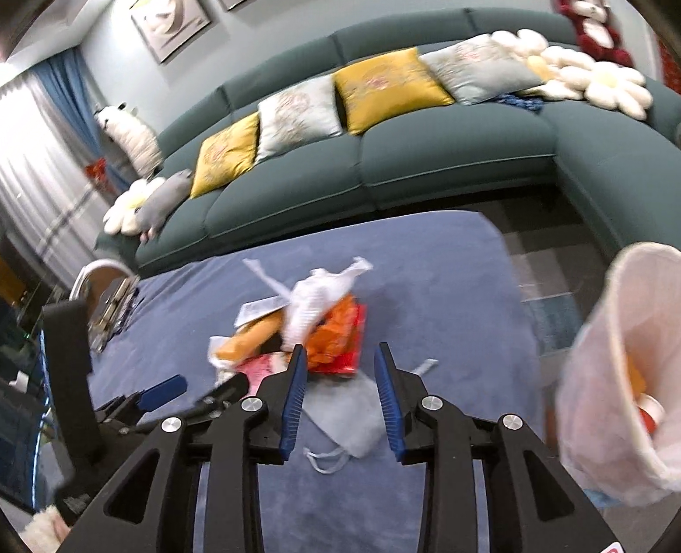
### Figure out the depth difference between the surface at <549, 313> and the closer surface at <398, 402>
Answer in a sentence.
The front-to-back separation from the surface at <398, 402> back to the surface at <549, 313> is 53.4 cm.

### The surface at <317, 378> or the surface at <469, 108>, farther from camera? Answer in a sentence.
Seen from the camera, of the surface at <317, 378> and the surface at <469, 108> the further one is the surface at <469, 108>.

### Not the pixel distance, the real one: how far is the surface at <317, 378> from the surface at <469, 108>? Answer in a sentence.
In the real scene, the surface at <317, 378> and the surface at <469, 108> are separated by 98.6 cm, point to point.

### If I'm looking through this camera, how far away is the surface at <142, 358>? Answer in a sentence.
The surface at <142, 358> is at a depth of 46.1 cm.

### The surface at <142, 358> from the surface at <549, 313>, distance? Answer in a sentence.
Going straight from the surface at <142, 358> to the surface at <549, 313> covers 105.9 cm.

### Please compare the surface at <262, 200> and the surface at <174, 108> and say which is nearer to the camera. Answer in a sentence.
Measured from the camera, the closer of the surface at <262, 200> and the surface at <174, 108> is the surface at <262, 200>.

### How far from the surface at <262, 200> is the surface at <174, 108>? Answer in a sentence.
The distance separating the surface at <174, 108> and the surface at <262, 200> is roughly 130.9 cm.

